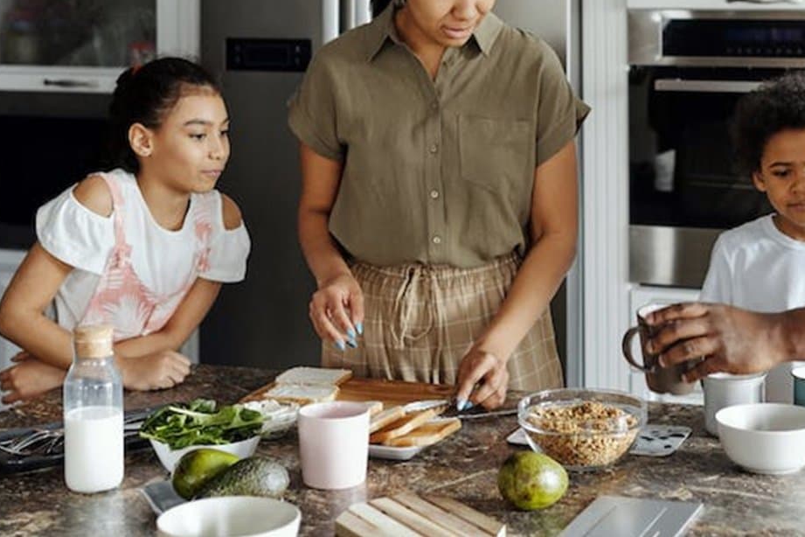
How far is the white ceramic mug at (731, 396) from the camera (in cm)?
201.0
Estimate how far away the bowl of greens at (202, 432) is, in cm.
191.8
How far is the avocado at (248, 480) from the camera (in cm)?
170.9
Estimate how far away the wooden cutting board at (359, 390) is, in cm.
225.6
